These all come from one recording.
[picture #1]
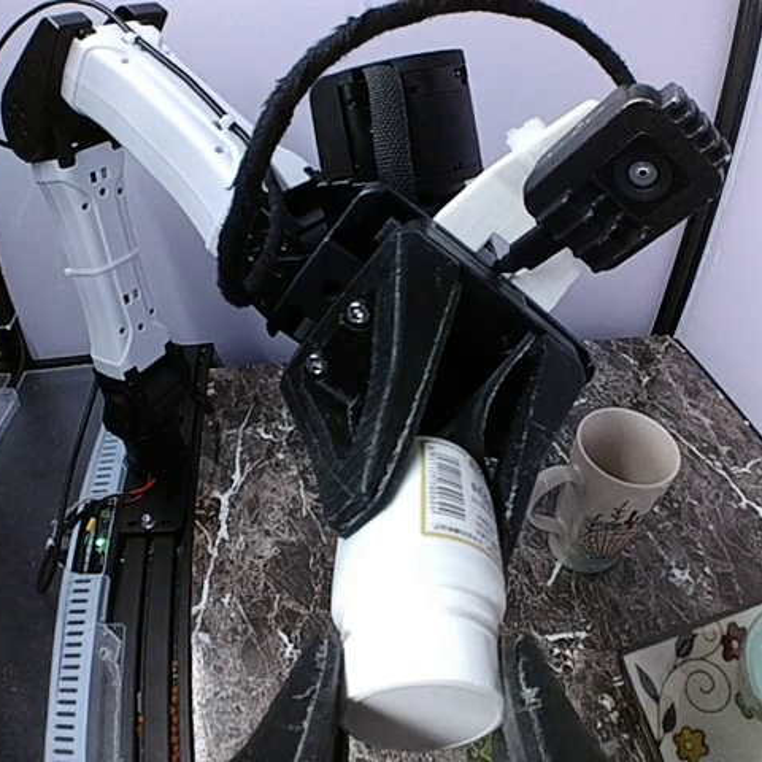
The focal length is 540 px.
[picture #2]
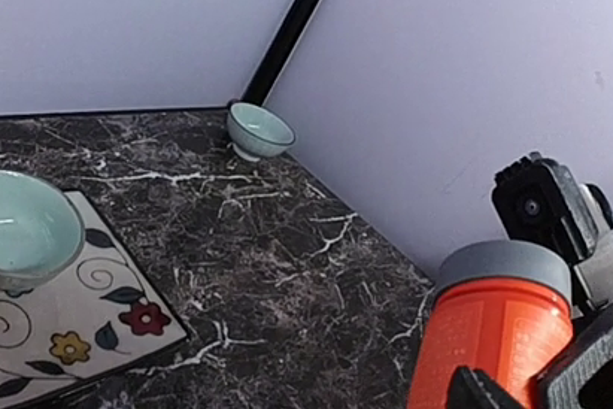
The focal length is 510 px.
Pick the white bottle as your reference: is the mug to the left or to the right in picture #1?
Right

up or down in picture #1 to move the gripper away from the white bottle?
Down

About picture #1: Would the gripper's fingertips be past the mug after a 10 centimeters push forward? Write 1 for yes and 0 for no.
0

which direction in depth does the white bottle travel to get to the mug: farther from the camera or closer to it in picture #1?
Farther

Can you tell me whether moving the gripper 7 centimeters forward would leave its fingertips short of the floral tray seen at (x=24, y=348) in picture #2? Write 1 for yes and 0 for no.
1

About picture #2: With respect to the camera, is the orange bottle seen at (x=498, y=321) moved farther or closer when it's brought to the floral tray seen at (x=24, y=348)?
Farther

